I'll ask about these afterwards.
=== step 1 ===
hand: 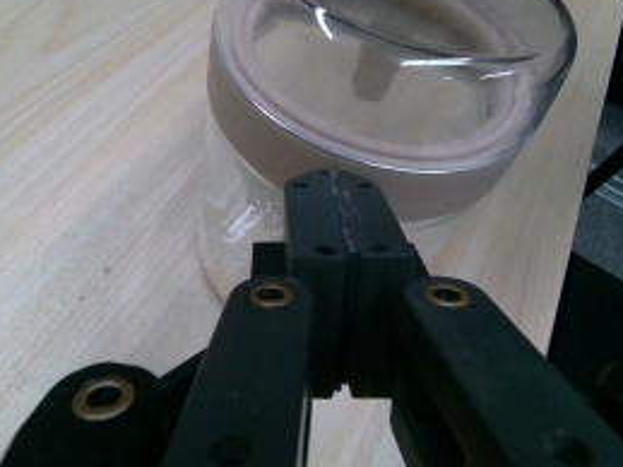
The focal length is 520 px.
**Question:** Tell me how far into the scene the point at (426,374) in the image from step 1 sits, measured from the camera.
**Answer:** 68 mm

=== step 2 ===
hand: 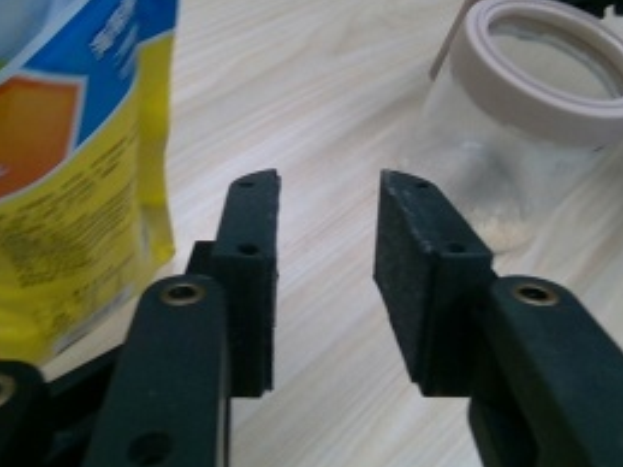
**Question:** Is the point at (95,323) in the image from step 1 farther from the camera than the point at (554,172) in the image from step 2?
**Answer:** No

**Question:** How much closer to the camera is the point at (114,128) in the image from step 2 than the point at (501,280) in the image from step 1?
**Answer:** 84 mm

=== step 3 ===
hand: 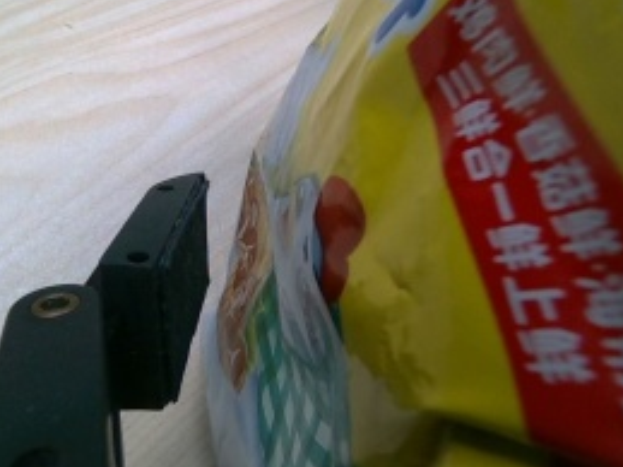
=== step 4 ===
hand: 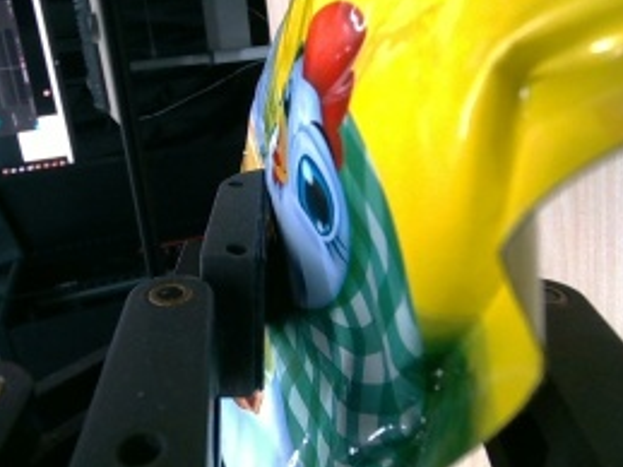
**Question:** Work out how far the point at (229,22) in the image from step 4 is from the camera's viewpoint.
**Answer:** 1590 mm

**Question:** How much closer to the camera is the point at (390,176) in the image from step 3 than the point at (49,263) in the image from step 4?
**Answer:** 1676 mm

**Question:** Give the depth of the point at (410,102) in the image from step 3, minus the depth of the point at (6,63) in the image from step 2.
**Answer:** -29 mm

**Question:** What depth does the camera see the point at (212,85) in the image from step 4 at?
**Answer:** 1840 mm

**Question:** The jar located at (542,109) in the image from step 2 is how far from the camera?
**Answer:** 189 mm

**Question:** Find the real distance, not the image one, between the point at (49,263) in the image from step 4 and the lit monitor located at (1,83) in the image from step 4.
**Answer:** 617 mm

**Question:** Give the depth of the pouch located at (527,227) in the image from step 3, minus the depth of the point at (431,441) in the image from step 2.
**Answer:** -150 mm

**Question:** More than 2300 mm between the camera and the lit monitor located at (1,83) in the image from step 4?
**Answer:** No

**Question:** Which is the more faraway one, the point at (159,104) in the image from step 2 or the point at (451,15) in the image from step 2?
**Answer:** The point at (451,15) in the image from step 2

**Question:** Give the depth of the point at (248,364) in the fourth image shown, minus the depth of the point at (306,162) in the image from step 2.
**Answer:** -189 mm

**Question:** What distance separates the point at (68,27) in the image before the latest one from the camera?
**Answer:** 184 mm

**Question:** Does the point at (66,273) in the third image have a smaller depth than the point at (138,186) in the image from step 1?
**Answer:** Yes

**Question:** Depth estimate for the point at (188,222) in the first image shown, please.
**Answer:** 194 mm

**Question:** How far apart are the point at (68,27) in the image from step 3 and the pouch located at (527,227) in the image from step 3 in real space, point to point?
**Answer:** 188 mm

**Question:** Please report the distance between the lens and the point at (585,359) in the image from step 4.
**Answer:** 64 mm

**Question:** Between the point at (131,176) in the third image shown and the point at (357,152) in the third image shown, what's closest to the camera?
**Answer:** The point at (357,152) in the third image shown

